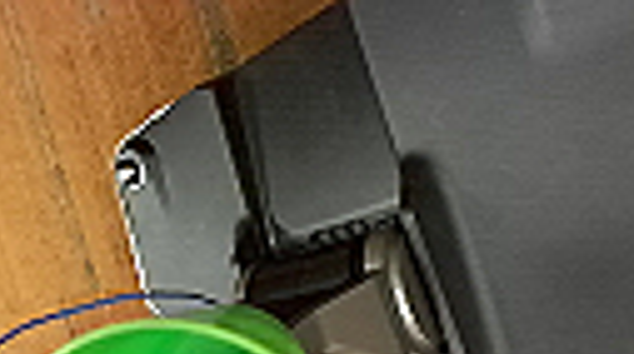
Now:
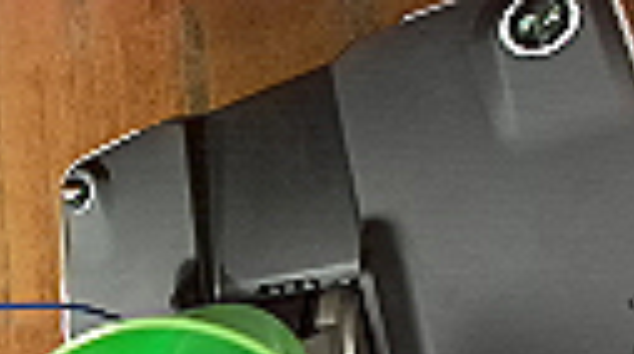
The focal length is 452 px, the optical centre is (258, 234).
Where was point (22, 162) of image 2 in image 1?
[73, 141]
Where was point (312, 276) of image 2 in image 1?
[359, 217]
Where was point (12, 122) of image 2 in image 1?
[55, 105]
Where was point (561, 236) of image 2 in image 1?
[606, 146]
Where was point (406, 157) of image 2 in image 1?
[436, 87]
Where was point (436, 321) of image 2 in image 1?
[483, 247]
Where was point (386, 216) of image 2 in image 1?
[422, 150]
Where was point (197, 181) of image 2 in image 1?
[235, 143]
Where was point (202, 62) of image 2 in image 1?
[220, 8]
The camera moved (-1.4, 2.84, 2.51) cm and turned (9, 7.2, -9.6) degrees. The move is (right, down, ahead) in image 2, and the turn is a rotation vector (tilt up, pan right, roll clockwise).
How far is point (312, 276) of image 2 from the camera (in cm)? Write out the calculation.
In image 1: (359, 217)
Lens distortion: small
Without the rotation = (359, 217) rotated by (-9, -7.2, 9.6) degrees = (297, 300)
Shift in y = 300 − 276 = 24 px
Pixels from centre = 300 − 234 = 66 px
Depth = (focal length × move down − pixels from centre × move ahead) ÷ shift = (452 × 2.84 − 66 × 2.51) ÷ 24 = (1283.68 − 165.66) ÷ 24 = 1118.02 ÷ 24 = 46.6 cm
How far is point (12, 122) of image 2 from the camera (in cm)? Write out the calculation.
In image 1: (55, 105)
Lens distortion: small
Without the rotation = (55, 105) rotated by (-9, -7.2, 9.6) degrees = (12, 136)
Shift in y = 136 − 122 = 14 px
Pixels from centre = 136 − 234 = -98 px
Depth = (focal length × move down − pixels from centre × move ahead) ÷ shift = (452 × 2.84 − (-98) × 2.51) ÷ 14 = (1283.68 − (-245.98)) ÷ 14 = 1529.66 ÷ 14 = 109.3 cm
